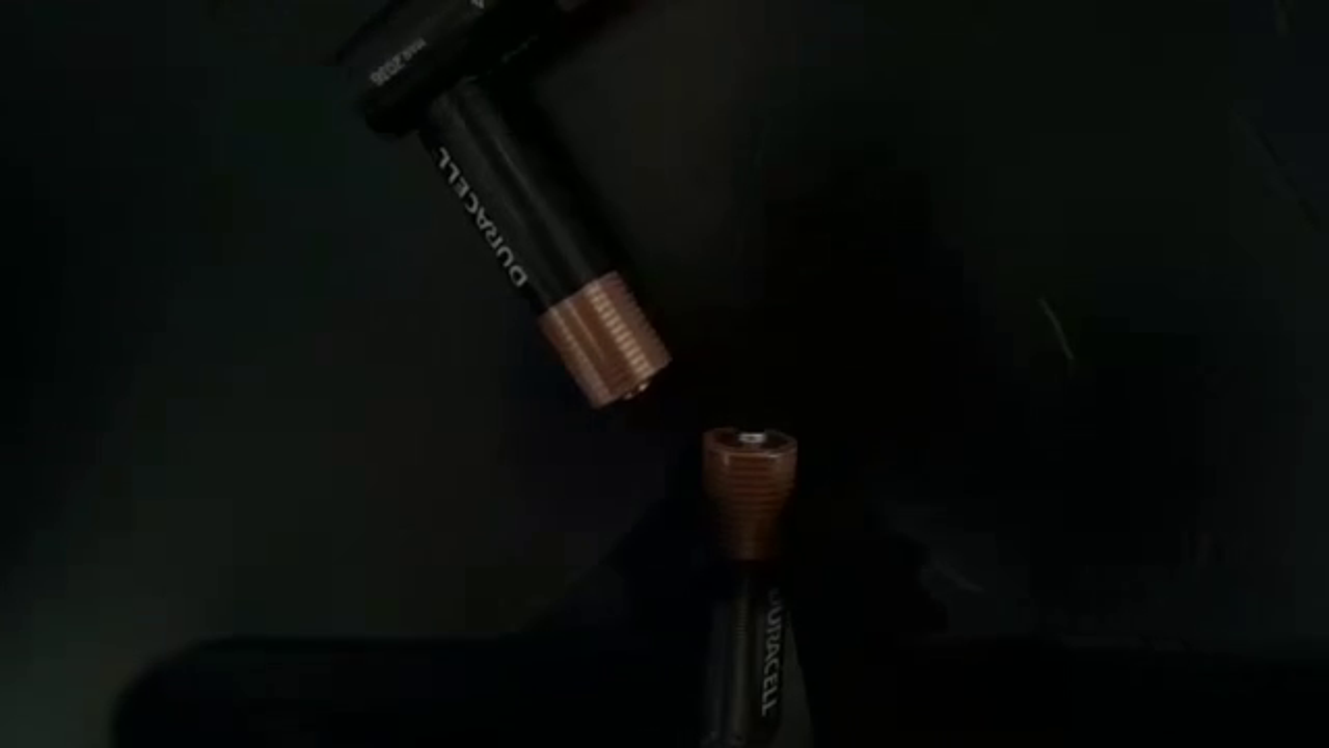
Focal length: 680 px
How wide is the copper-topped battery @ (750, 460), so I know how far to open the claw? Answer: Probably around 1.2 centimetres.
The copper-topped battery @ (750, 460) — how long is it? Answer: Somewhere around 1.8 centimetres.
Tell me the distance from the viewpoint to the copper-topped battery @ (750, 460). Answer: 9.1 centimetres or so.
